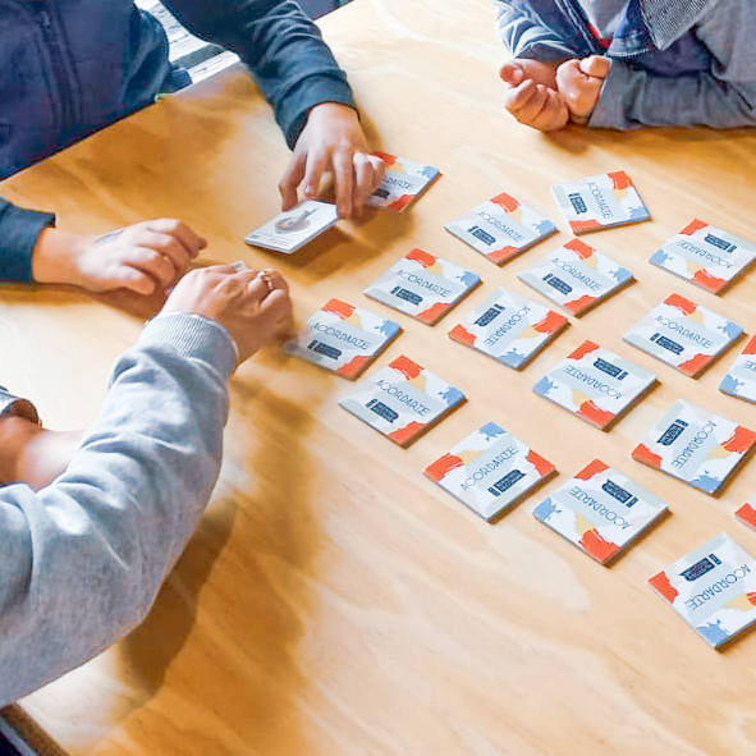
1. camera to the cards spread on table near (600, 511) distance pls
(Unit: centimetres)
~104.4 centimetres
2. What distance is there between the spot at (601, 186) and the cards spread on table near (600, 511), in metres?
~0.339 metres
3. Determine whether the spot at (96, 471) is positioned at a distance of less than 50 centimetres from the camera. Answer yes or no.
no
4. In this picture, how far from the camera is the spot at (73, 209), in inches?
~52.8 inches
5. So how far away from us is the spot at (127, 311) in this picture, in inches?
~48.8 inches
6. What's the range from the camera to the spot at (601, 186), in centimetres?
~127.8 centimetres
